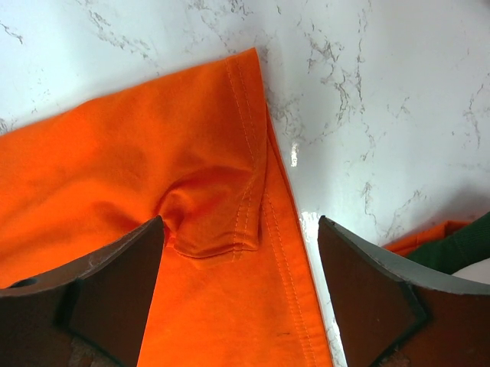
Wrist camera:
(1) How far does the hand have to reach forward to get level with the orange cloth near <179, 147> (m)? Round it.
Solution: 0.04
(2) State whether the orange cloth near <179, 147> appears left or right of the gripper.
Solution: left
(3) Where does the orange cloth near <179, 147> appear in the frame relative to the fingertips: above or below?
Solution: above
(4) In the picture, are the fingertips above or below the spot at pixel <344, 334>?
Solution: above
